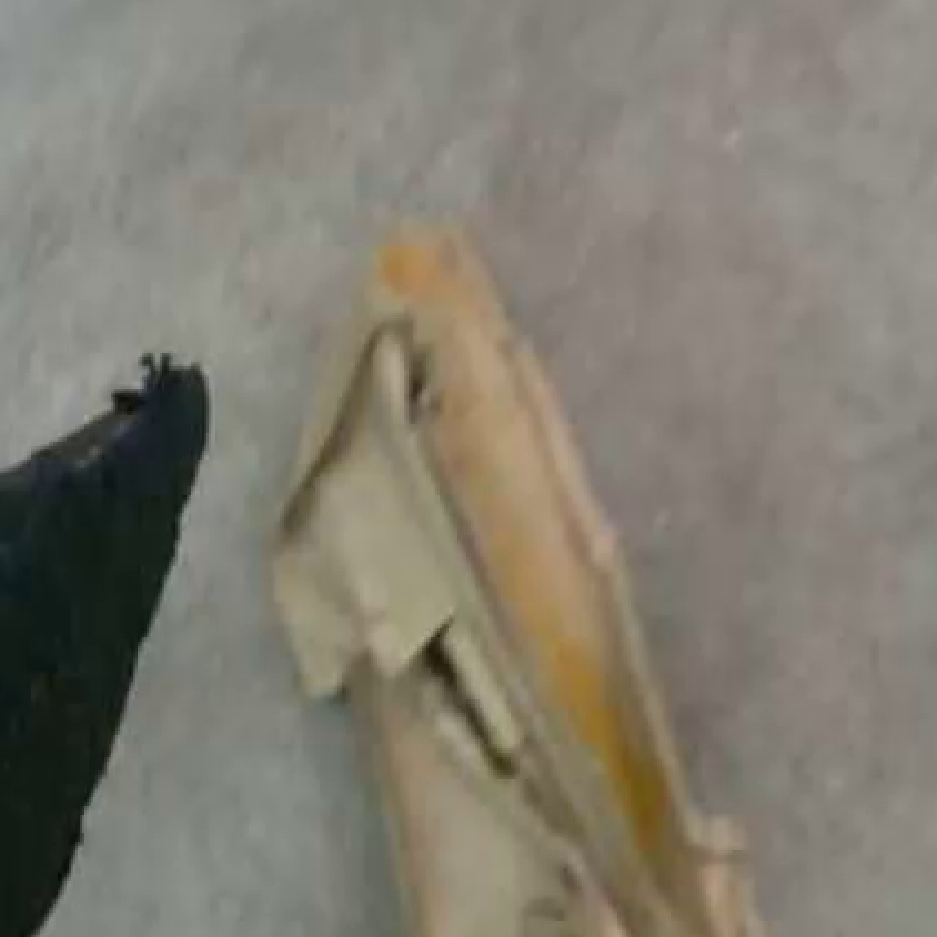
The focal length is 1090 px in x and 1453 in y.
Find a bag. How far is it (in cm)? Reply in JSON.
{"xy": [522, 673], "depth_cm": 26.1}
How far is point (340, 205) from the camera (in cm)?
36.7
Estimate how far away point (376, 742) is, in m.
0.291
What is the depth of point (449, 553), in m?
0.271
